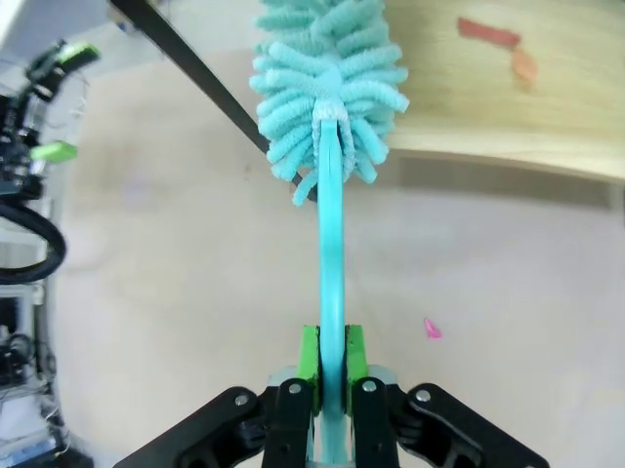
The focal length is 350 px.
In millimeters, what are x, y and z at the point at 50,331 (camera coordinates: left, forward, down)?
(1473, 1547, 504)

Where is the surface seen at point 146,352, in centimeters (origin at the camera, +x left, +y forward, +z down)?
(21.5, 40.9, 14.3)

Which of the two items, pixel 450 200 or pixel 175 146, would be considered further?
pixel 175 146

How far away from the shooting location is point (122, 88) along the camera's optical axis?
0.455 meters

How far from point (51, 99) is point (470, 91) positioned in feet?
1.148

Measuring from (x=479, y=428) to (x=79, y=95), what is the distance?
214.1 centimetres

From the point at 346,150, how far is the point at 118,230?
1.326 feet

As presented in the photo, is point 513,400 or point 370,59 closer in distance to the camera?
point 370,59

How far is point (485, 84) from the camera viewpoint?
19.9 cm

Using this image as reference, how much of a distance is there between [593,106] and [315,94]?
0.211m

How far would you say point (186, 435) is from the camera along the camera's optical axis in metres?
0.084

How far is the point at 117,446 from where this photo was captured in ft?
1.350

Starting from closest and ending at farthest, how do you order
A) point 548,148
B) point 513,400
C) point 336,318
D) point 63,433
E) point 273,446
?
point 273,446 < point 336,318 < point 548,148 < point 513,400 < point 63,433

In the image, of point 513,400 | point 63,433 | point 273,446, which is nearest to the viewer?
point 273,446

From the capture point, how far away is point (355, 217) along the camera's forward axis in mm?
371

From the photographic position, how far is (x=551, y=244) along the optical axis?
32.6 centimetres

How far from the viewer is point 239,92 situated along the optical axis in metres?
0.412

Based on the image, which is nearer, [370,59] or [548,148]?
[370,59]

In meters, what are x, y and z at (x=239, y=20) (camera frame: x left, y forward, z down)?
(0.355, 1.466, -1.091)

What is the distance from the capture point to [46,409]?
1438mm

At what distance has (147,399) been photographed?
0.404 meters

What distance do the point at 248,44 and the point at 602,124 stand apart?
159.7cm

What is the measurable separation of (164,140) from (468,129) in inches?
14.88
